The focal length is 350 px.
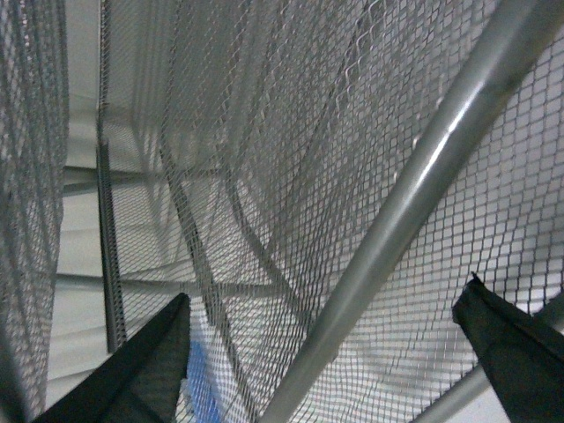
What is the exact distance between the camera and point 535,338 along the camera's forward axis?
0.074m

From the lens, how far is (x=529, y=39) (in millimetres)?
76

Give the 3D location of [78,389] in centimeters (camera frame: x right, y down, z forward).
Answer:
(-3.8, 3.3, 6.5)

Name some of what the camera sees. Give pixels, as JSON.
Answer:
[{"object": "frame tube", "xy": [414, 194]}]

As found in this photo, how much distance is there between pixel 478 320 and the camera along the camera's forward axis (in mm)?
91

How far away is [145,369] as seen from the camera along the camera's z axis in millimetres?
72

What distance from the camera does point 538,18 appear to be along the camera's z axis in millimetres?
76

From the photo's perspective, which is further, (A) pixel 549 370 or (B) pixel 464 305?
(B) pixel 464 305

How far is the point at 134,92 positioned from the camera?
0.327 m

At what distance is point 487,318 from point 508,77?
5.8cm

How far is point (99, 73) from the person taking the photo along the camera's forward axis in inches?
12.14

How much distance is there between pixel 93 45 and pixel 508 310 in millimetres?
343

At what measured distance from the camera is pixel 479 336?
9.1 centimetres

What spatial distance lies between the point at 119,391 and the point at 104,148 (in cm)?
30.8

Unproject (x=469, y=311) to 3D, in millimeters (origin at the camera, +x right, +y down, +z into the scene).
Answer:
(51, 26, 96)

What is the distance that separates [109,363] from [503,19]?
0.112 meters
